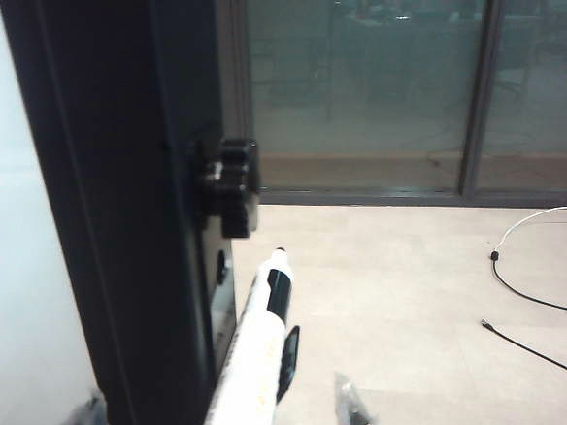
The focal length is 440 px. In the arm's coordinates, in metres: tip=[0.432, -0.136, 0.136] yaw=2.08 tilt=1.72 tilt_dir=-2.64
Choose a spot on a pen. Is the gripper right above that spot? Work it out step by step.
Pen: at (249, 389)
Spot straight below the gripper: (221, 409)
Offset right in the image ~ 0.006 m
Offset up in the image ~ 0.006 m
Image right, in the arm's axes = (cos(yaw), sin(yaw)) = (cos(2.08), sin(2.08)) = (-0.487, 0.873)
Image up, in the arm's axes = (-sin(yaw), cos(yaw)) = (-0.873, -0.487)
Move = offset right * image right + offset up * image up = 0.006 * (-0.487, 0.873) + 0.006 * (-0.873, -0.487) = (-0.008, 0.002) m
Goal = tip + move = (0.432, -0.136) + (-0.008, 0.002) = (0.424, -0.134) m
Distance to move = sqrt((-0.008)**2 + 0.002**2) = 0.008 m
Lined up (within 0.02 m)? 0.008 < 0.02, so yes
